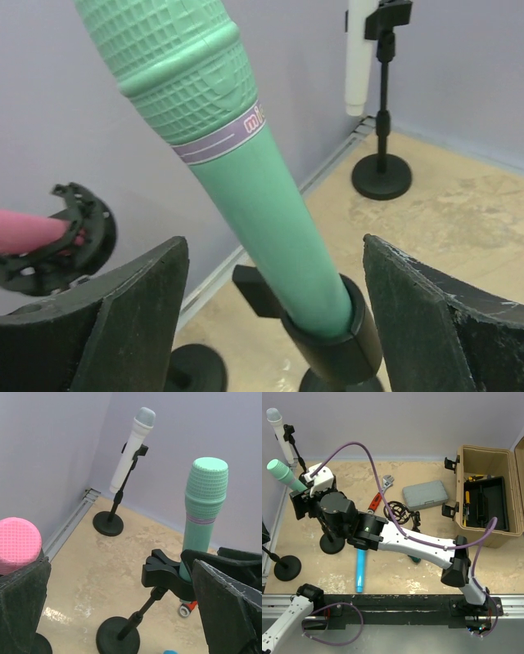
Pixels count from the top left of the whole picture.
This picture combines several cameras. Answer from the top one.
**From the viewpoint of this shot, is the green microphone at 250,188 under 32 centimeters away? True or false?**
True

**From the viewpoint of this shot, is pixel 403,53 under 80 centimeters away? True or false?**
True

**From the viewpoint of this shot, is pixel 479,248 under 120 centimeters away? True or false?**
True

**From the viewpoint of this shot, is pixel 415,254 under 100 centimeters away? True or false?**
True

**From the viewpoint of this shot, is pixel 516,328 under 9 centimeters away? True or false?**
True

